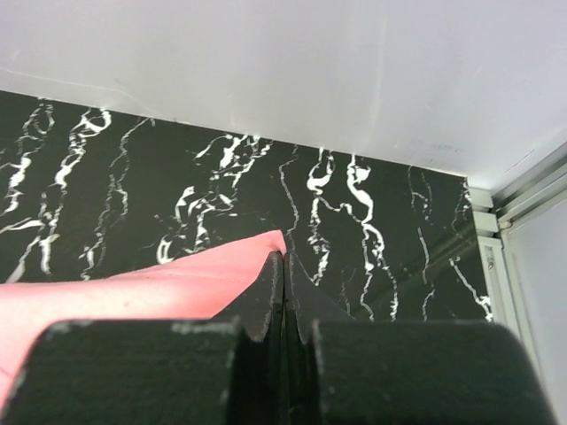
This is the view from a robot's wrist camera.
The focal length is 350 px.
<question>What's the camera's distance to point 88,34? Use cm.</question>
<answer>26</answer>
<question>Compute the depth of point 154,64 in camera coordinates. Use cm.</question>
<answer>28</answer>
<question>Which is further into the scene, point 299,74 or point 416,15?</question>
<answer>point 299,74</answer>
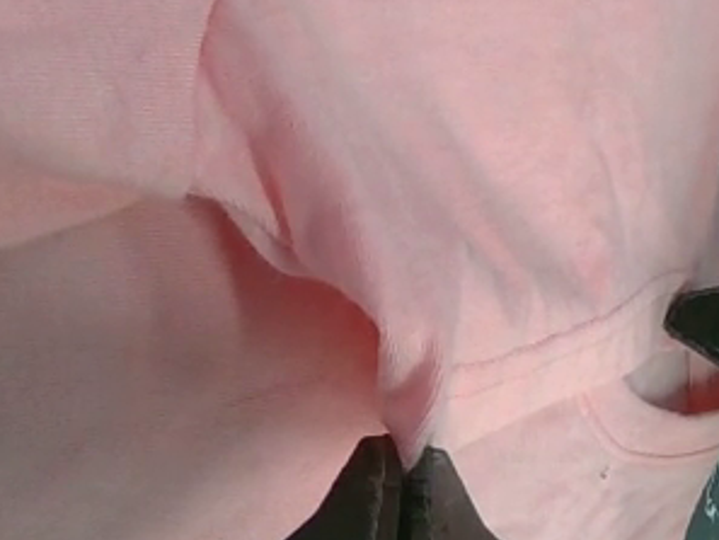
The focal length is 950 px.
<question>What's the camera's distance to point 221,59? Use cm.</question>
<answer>13</answer>
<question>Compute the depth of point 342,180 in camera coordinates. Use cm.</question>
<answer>14</answer>
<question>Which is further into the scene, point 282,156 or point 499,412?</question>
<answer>point 499,412</answer>
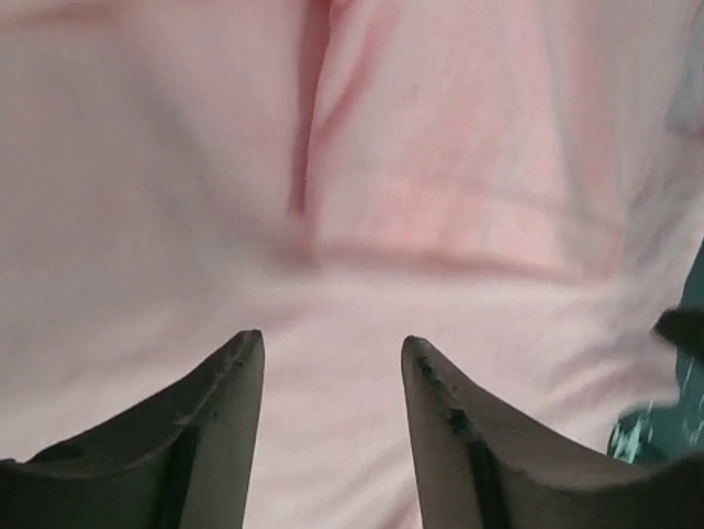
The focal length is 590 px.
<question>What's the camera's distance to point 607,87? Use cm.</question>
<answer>23</answer>
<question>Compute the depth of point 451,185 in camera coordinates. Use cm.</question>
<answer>20</answer>
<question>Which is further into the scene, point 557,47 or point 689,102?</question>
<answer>point 689,102</answer>
